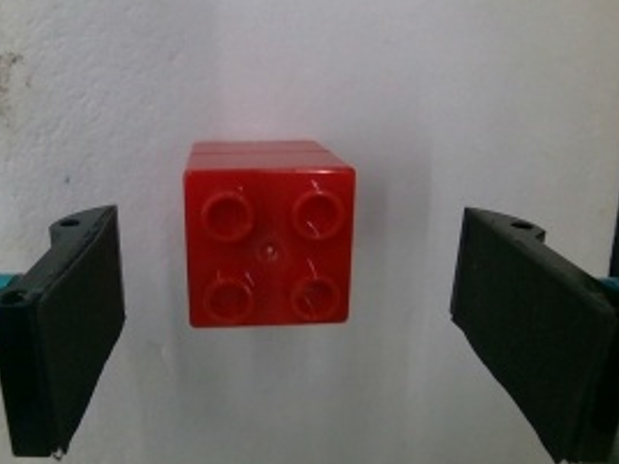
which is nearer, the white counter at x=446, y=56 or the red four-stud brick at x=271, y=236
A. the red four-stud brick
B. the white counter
A
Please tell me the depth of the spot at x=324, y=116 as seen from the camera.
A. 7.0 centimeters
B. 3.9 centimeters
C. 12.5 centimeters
C
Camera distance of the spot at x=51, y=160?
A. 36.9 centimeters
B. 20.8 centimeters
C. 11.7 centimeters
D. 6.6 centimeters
C
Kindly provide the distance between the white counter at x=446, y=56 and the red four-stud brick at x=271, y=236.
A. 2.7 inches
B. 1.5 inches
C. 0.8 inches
A
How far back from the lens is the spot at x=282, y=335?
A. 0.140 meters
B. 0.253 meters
A
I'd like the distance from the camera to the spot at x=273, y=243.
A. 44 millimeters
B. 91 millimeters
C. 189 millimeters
B
